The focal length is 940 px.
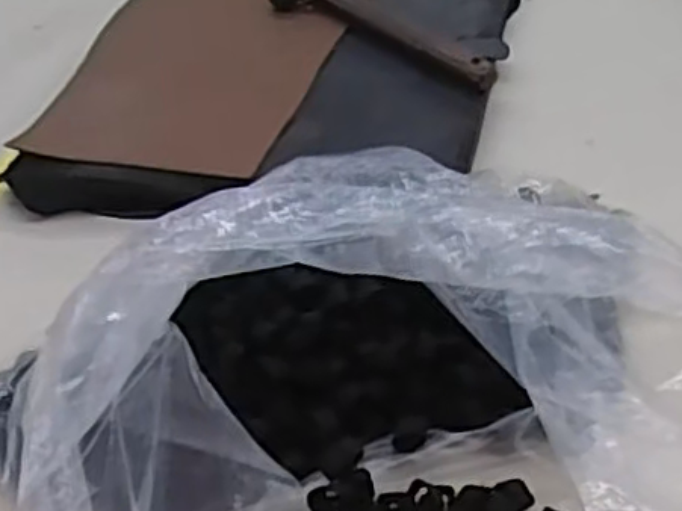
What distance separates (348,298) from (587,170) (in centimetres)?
20.8

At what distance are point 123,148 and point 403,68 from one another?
0.187m

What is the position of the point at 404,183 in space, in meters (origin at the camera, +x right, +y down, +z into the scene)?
(0.021, -0.023, 0.306)

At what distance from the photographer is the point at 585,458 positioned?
36.1 centimetres

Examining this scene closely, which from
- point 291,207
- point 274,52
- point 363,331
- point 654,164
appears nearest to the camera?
point 291,207

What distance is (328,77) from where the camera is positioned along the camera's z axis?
611 millimetres

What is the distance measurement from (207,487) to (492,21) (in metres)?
0.423

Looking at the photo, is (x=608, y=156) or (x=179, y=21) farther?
(x=179, y=21)

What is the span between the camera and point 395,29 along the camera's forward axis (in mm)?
647

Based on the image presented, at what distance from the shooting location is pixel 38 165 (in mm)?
553

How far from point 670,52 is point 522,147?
0.150 m

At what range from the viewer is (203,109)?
0.607 metres

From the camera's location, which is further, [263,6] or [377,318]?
[263,6]

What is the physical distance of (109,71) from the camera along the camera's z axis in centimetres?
63.4

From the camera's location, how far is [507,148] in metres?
0.586

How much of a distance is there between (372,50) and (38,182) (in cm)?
23.5

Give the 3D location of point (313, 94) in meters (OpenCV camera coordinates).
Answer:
(-0.017, -0.103, 0.600)

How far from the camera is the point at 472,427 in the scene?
389 millimetres

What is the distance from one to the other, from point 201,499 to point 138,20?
419mm

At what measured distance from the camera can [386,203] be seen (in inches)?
11.55

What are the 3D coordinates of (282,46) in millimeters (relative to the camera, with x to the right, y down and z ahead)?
(-41, -147, 663)

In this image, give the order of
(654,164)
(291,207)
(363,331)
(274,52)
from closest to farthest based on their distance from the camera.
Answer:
(291,207) → (363,331) → (654,164) → (274,52)

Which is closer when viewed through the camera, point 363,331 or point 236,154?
point 363,331
